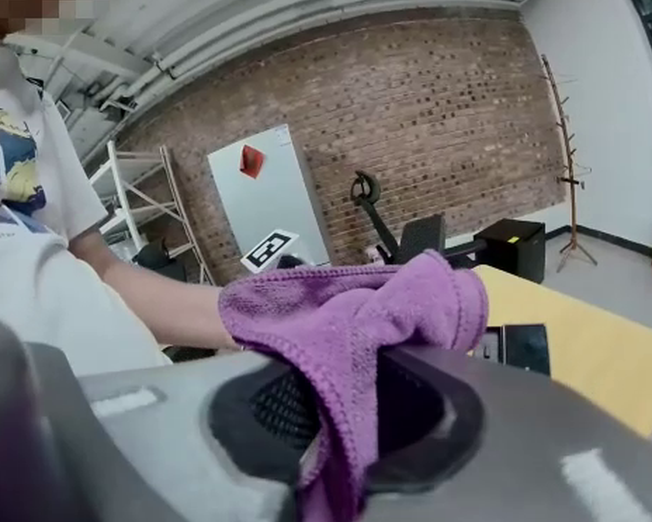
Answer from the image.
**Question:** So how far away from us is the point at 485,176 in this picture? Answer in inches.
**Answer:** Its depth is about 57.3 inches.

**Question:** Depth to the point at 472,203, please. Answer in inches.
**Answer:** Roughly 61.5 inches from the viewpoint.

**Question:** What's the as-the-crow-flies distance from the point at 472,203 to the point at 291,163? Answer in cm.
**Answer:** Close to 155.6 centimetres.

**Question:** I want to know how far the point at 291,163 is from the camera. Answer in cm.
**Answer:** Maybe 106.8 centimetres.

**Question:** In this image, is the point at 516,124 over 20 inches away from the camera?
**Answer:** Yes

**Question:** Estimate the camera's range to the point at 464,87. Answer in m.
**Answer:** Approximately 1.201 metres.

